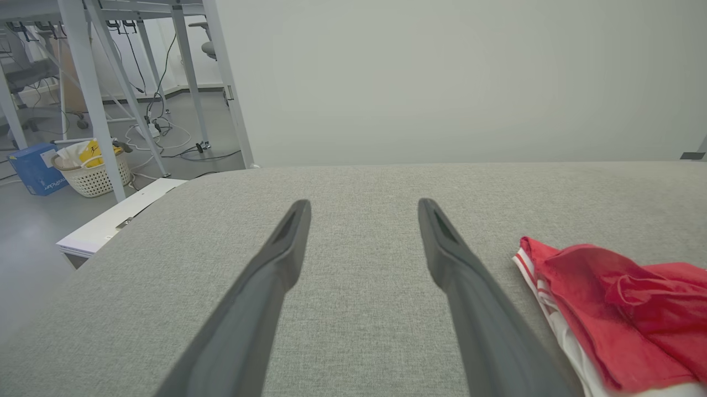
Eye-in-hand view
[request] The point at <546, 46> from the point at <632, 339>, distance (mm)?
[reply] 595 millimeters
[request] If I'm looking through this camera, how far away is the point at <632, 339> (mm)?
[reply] 170 millimeters
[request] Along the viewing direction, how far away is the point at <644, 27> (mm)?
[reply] 502 millimeters
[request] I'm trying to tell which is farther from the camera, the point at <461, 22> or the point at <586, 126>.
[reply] the point at <586, 126>
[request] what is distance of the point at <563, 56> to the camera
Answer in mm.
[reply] 544 millimeters
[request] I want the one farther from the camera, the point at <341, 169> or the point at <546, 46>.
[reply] the point at <546, 46>
